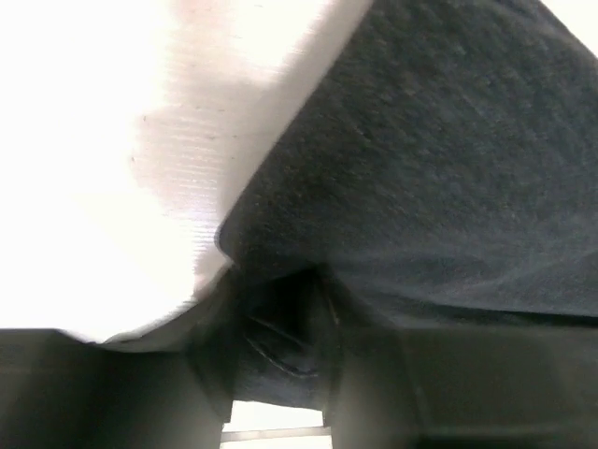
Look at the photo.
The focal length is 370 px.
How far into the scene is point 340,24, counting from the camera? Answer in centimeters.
8.2 cm.
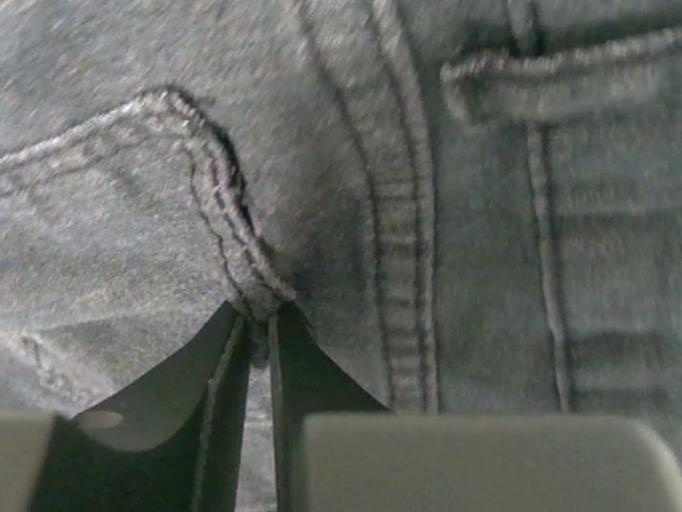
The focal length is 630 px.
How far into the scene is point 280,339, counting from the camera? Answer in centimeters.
11.0 cm.
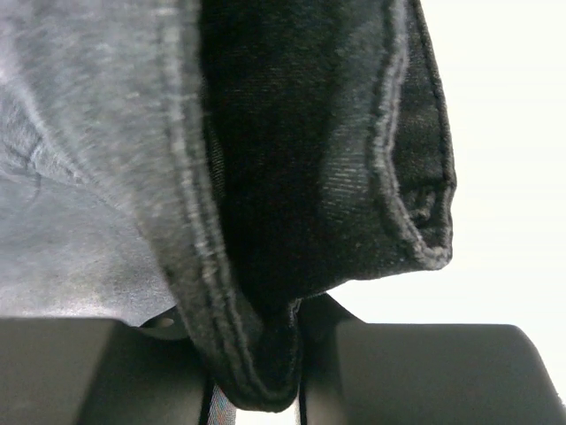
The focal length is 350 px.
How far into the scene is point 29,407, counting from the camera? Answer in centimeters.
2.9 cm.
